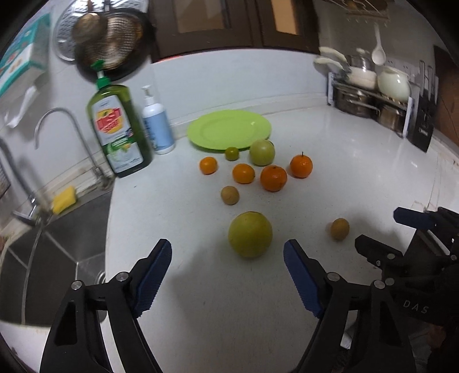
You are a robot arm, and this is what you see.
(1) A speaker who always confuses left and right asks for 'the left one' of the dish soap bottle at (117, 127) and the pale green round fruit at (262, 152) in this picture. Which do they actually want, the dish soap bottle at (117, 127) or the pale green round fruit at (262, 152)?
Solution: the pale green round fruit
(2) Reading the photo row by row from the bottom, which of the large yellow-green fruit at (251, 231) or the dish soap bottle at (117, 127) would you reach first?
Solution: the large yellow-green fruit
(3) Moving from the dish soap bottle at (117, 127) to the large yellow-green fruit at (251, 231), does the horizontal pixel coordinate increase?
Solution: yes
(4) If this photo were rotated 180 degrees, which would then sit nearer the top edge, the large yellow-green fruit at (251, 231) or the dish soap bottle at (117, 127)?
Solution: the large yellow-green fruit
